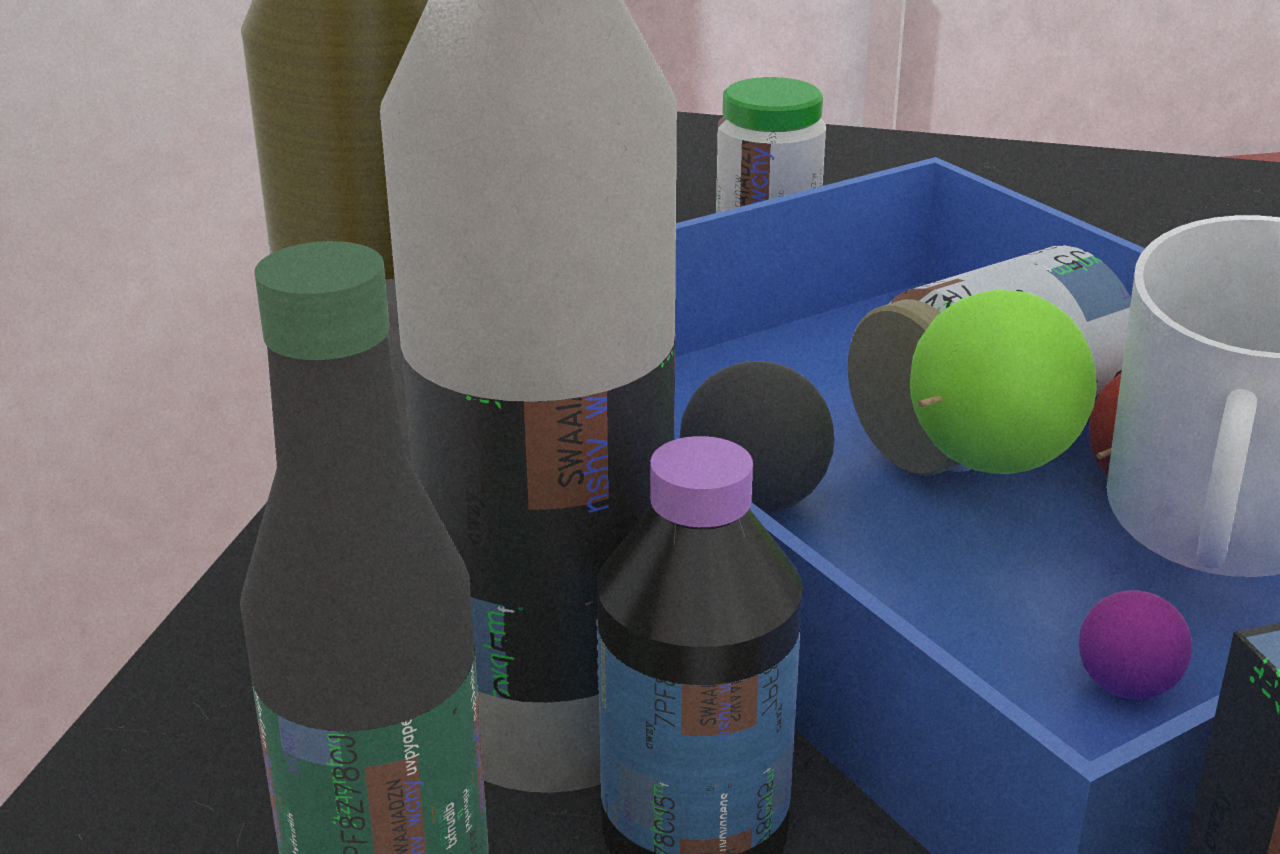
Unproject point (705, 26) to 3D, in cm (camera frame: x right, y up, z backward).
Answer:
(13.4, 82.2, -326.0)

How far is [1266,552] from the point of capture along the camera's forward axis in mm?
589

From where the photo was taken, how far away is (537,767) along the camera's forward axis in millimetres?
545

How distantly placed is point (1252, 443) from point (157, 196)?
68.5 cm

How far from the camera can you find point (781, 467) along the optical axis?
659 millimetres

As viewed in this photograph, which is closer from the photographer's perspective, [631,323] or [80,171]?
[631,323]

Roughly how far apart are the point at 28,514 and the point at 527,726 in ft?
1.56

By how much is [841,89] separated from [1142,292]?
290.6cm

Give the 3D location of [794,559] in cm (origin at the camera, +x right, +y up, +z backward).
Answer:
(5.3, -4.6, -54.7)

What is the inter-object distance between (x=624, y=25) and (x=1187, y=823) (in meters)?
0.30

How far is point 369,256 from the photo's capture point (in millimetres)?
379

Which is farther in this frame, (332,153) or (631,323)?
(332,153)

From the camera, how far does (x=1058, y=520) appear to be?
693mm

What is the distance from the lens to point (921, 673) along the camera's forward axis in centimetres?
50.2

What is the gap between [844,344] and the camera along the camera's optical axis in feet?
2.75

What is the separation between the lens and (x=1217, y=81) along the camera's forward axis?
3.55 metres

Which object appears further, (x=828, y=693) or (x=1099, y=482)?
(x=1099, y=482)
